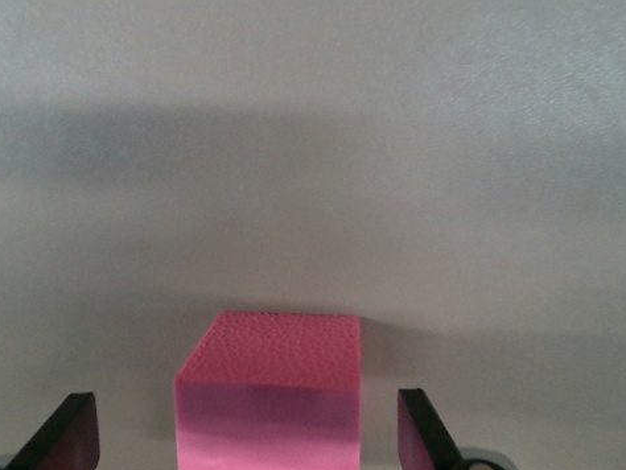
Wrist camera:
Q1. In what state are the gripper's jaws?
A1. Open

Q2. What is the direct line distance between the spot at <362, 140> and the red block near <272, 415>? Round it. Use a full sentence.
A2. Going straight from the spot at <362, 140> to the red block near <272, 415> covers 11 cm.

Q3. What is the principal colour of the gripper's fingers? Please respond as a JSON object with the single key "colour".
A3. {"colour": "black"}

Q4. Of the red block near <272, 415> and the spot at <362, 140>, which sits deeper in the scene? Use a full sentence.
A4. As for the red block near <272, 415> and the spot at <362, 140>, the farther away is the spot at <362, 140>.

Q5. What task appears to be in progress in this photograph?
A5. The gripper appears to be positioned to grasp a block.

